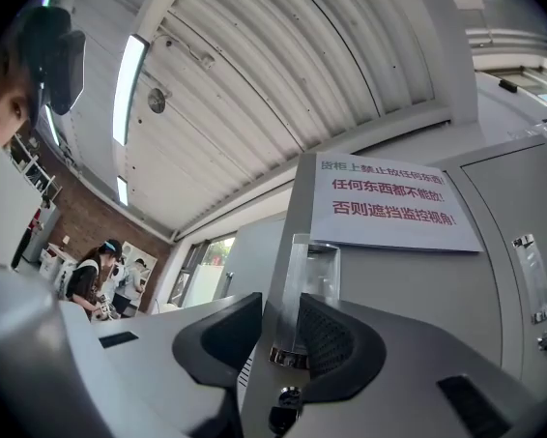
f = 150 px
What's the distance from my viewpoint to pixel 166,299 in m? 2.79 m
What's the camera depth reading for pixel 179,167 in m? 1.83 m
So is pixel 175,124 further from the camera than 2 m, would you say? No
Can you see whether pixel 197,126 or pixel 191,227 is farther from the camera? Pixel 191,227
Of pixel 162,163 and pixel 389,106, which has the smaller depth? Pixel 389,106
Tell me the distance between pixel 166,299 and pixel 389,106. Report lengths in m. 4.82 m
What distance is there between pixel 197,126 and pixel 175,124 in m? 0.30 m
